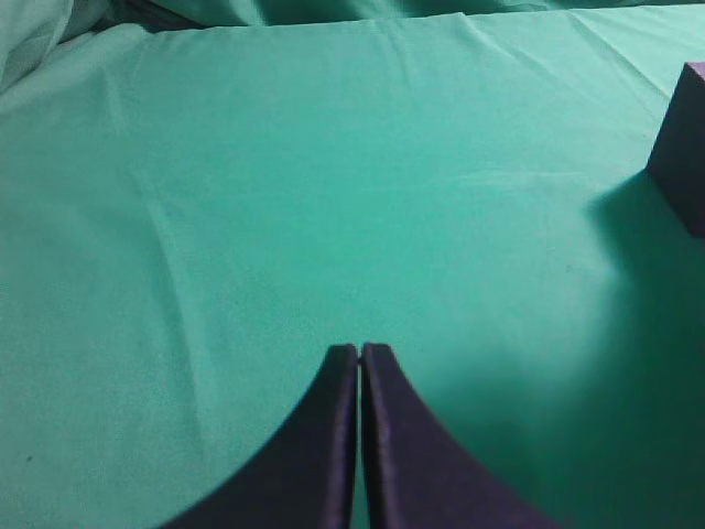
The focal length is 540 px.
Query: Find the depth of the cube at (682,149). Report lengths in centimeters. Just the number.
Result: 33.4
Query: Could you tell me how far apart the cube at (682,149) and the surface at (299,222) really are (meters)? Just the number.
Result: 0.242
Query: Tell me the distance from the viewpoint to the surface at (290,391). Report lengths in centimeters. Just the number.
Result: 26.4
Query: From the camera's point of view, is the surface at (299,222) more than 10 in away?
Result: Yep
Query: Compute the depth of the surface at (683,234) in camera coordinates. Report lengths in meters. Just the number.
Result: 0.329
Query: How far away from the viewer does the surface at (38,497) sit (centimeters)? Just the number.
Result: 23.6
